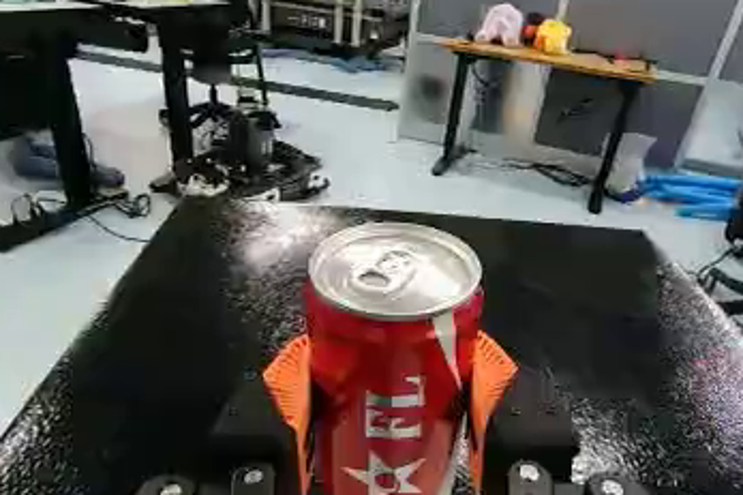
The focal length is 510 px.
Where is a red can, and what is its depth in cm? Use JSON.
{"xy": [392, 352], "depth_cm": 15.4}
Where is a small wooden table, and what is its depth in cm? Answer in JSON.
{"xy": [549, 58], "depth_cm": 239.8}
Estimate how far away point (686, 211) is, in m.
2.729
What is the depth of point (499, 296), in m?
0.402
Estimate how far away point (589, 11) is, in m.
2.780
